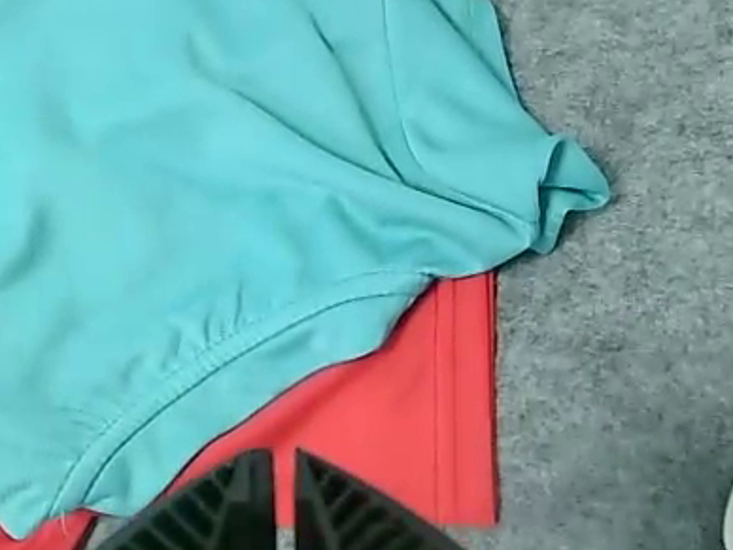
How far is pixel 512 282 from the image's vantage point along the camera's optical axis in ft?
0.924

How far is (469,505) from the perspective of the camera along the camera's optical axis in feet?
0.831

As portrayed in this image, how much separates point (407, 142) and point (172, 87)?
0.085 meters

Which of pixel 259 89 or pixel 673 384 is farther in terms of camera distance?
pixel 259 89

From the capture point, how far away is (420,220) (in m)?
0.277

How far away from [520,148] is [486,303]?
0.163ft

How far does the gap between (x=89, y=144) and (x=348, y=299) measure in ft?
0.368

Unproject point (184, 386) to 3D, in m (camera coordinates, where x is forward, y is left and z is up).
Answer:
(0.276, 0.060, -0.037)

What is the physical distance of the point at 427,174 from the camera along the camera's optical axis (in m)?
0.282

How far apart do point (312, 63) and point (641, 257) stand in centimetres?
12.8

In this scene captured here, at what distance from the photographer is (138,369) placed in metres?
0.277

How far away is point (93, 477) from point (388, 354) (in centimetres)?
10.0

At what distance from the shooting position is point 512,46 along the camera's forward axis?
1.034 ft

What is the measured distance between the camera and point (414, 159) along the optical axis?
28.7 centimetres

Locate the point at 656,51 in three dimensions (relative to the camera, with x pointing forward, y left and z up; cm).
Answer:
(30.3, -9.9, 7.6)

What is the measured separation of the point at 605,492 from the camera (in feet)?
0.825

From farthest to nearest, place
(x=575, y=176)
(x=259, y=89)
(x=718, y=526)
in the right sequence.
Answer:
(x=259, y=89) > (x=575, y=176) > (x=718, y=526)

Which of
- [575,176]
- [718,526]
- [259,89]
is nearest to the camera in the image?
[718,526]

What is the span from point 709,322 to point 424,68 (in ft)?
0.407

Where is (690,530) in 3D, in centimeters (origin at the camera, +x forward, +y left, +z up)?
(24.3, -9.2, -7.2)

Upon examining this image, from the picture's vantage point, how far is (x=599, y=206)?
285 millimetres

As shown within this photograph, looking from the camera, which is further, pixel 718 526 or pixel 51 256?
pixel 51 256
